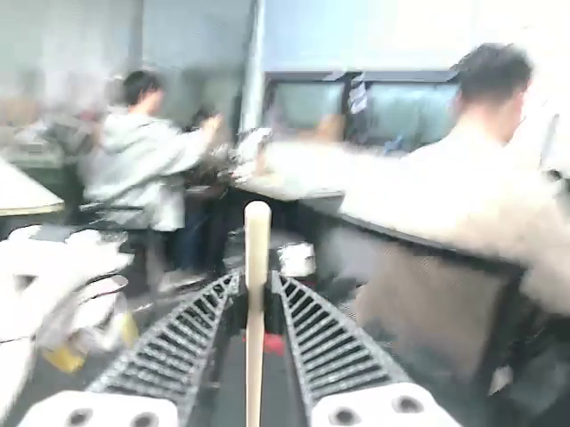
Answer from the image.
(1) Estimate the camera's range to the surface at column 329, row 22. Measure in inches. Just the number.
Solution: 110.3
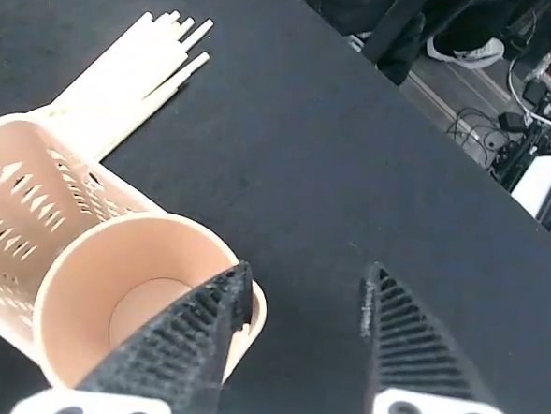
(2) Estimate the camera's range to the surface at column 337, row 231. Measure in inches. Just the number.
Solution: 15.4
